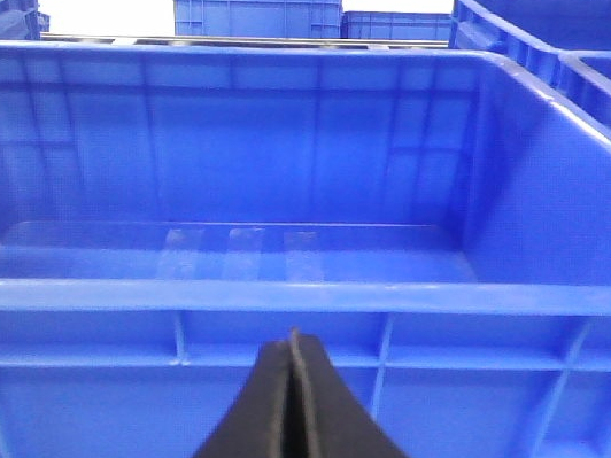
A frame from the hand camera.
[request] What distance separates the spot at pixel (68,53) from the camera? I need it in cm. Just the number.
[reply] 41.6
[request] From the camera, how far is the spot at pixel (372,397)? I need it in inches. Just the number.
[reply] 7.6
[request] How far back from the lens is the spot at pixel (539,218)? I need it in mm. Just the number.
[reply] 352
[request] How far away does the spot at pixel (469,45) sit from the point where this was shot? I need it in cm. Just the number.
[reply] 61.7
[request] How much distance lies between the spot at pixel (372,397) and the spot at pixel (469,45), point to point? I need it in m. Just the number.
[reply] 0.518
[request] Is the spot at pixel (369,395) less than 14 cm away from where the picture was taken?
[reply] no
